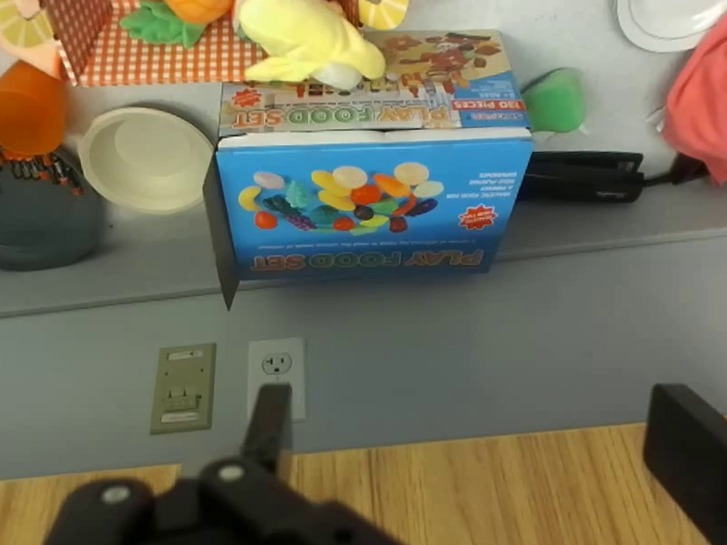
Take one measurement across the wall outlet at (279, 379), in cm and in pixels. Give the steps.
Real span ≈ 6.5 cm
Opposite edges: (248, 379), (304, 379)
Span in pixels = 304 - 248 = 56 px
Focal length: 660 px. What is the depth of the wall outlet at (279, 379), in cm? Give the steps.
Distance = focal length · real span / span in pixels = 660 · 6.5 / 56 = 76.6 cm
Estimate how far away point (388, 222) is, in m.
0.647
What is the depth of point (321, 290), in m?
0.817
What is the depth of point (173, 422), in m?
0.743
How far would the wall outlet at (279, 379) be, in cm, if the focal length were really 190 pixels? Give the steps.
Distance = focal length · real span / span in pixels = 190 · 6.5 / 56 = 22.1 cm
